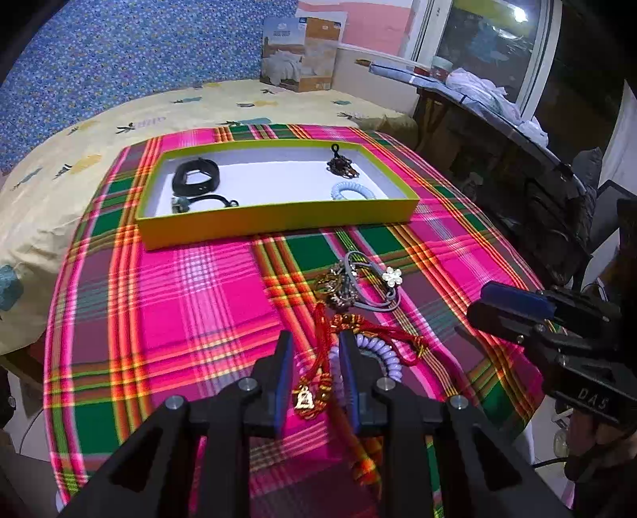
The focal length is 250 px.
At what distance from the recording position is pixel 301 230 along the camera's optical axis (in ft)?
0.732

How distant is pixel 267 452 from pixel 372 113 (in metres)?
1.269

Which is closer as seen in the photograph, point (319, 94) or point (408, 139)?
point (408, 139)

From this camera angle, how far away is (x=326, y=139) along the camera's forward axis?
0.404 meters

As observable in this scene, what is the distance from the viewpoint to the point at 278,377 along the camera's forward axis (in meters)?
0.083

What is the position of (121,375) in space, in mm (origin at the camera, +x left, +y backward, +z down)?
(124, -110, 65)

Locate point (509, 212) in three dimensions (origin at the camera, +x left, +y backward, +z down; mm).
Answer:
(-620, -580, -194)

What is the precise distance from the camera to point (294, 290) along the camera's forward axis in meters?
0.180

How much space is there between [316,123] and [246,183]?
0.589 meters

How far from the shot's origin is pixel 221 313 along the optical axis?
0.513 ft

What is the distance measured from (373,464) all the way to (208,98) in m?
1.314

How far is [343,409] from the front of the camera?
0.420 feet

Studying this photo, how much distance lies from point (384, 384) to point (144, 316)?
15.8 cm

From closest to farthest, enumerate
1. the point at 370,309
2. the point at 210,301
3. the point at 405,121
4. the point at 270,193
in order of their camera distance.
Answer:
1. the point at 210,301
2. the point at 370,309
3. the point at 270,193
4. the point at 405,121

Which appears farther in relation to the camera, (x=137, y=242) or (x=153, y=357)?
(x=137, y=242)

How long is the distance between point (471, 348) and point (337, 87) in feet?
5.549

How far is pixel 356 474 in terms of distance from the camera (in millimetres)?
101

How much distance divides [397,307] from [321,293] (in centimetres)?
6.3

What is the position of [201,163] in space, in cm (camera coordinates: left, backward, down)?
(13.8, -25.2, -13.3)

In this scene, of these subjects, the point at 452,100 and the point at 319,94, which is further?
the point at 319,94

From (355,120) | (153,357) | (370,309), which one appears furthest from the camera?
(355,120)

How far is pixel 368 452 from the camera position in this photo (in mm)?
111

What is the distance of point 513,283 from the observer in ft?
0.794
